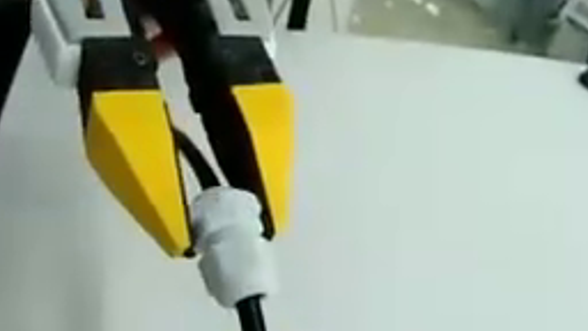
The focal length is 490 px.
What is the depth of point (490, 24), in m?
3.653
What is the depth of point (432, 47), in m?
0.732
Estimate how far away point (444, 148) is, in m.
0.482
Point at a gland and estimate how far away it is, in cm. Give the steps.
Location: (233, 237)
Edges: (194, 257), (262, 236)
Size in pixels = √((262 − 194)² + (257 − 236)²) = 71 px
Actual size ≈ 1.9 cm
Depth = focal length × actual size ÷ size in pixels = 490 × 1.9 ÷ 71 = 13.1 cm
